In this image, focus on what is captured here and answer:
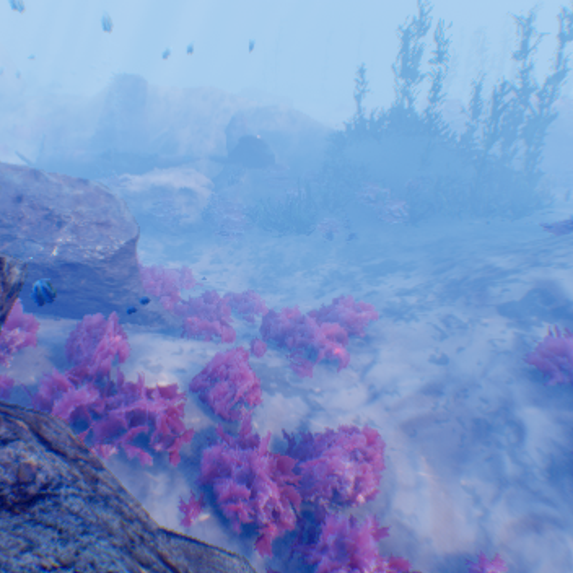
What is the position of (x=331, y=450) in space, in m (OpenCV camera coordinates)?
(0.58, 2.22, 7.41)

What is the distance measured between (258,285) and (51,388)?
10437 millimetres

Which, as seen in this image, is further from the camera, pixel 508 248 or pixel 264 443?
pixel 508 248

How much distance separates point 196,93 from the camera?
2698 centimetres

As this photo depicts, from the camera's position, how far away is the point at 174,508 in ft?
20.6

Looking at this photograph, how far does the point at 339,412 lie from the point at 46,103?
29891 millimetres

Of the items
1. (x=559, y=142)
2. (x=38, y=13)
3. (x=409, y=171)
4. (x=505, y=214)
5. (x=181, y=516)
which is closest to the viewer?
(x=181, y=516)

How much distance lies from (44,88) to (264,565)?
206 feet

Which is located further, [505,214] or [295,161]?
[295,161]

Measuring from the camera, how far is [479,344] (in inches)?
403

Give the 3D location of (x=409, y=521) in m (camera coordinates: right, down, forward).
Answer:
(1.61, 3.11, 7.35)

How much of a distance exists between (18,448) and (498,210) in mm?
18160

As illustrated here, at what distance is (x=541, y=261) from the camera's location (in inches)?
480

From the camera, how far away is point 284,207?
21022mm

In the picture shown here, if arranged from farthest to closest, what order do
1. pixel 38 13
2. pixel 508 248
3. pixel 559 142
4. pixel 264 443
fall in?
pixel 38 13, pixel 559 142, pixel 508 248, pixel 264 443

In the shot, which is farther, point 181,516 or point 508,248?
point 508,248

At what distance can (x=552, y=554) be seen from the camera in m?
7.02

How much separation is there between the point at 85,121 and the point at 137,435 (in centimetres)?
2615

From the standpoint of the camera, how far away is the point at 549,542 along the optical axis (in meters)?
7.14

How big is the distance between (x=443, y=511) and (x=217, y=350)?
15.0 ft

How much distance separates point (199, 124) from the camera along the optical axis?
74.1ft

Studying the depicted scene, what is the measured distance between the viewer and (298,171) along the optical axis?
22.7m

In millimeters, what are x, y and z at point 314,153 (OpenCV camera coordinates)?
(1182, -5931, 22822)
